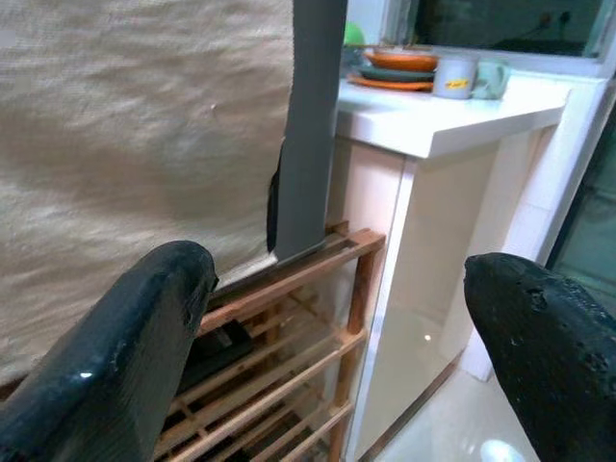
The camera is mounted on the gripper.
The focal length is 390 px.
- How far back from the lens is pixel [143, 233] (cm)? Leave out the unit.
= 29.7
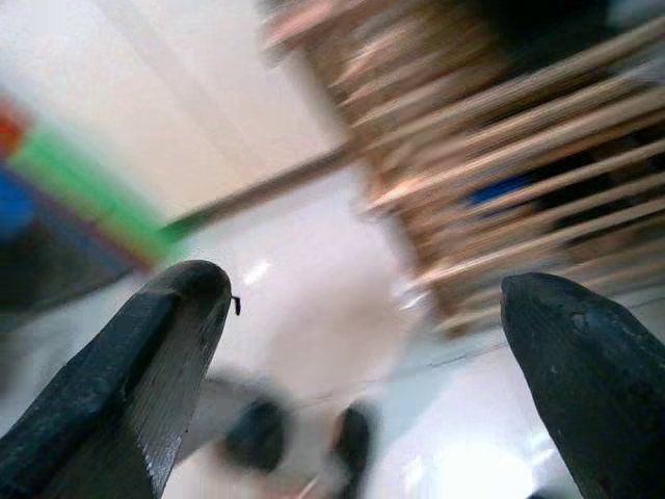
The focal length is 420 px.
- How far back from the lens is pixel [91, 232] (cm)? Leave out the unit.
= 99.3
